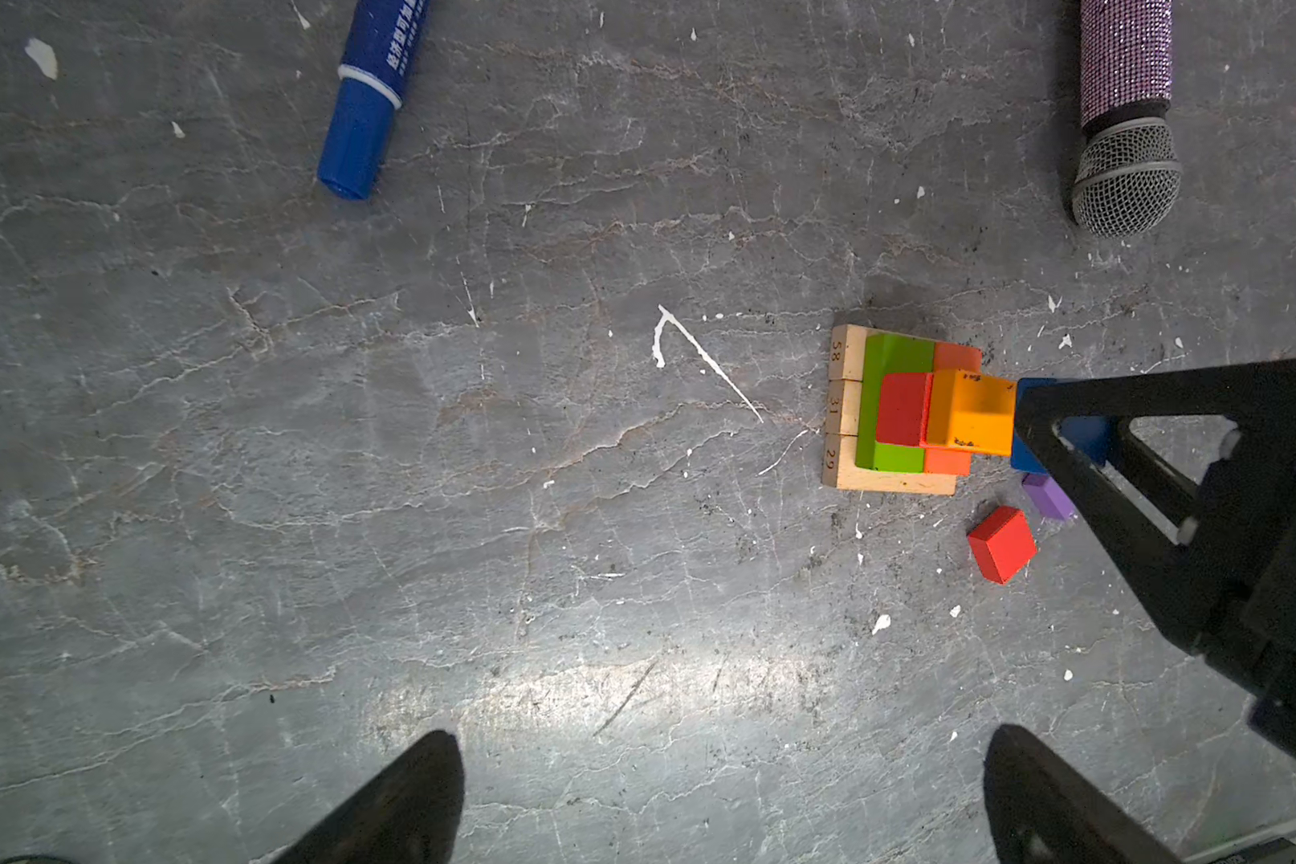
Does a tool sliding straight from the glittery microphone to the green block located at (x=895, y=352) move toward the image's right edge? no
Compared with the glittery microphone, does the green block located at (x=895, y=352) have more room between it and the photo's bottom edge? no
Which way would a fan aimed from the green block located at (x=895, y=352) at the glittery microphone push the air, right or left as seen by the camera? right
